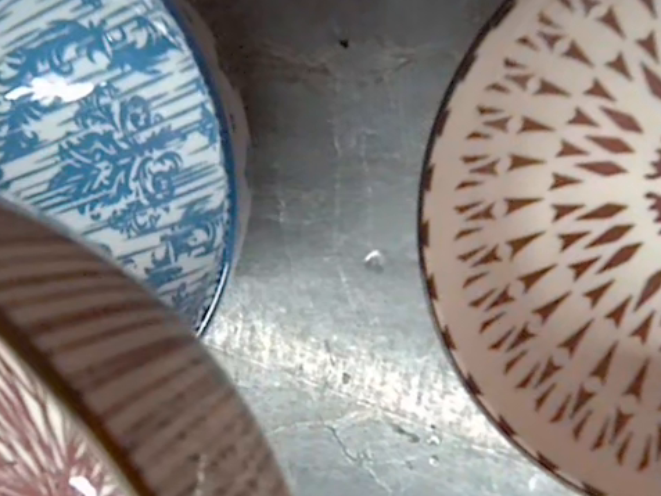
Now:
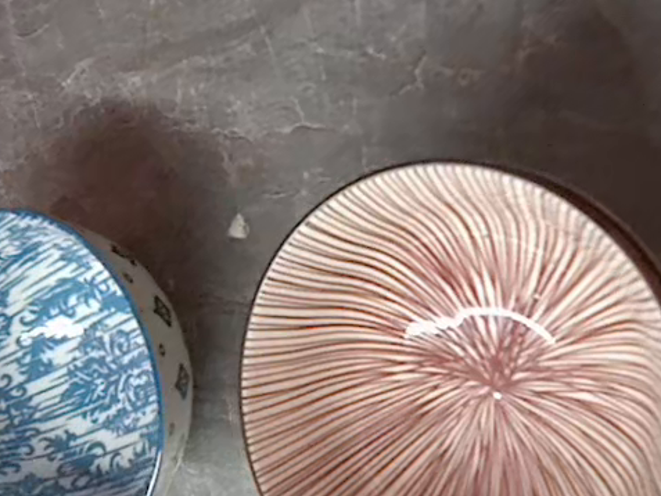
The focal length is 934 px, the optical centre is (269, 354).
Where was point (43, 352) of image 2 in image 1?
[26, 122]
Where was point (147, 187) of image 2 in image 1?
out of view
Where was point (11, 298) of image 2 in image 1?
out of view
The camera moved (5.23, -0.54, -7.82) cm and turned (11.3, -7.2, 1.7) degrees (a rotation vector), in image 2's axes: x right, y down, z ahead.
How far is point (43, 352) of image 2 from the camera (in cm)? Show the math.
In image 1: (26, 122)
Lens distortion: small, but non-square pixels can throw off triangulation
Estimated depth ≈ 37.1 cm
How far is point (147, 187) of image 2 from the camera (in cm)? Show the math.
In image 1: out of view, so can't triangulate
Estimated depth ≈ 35.1 cm
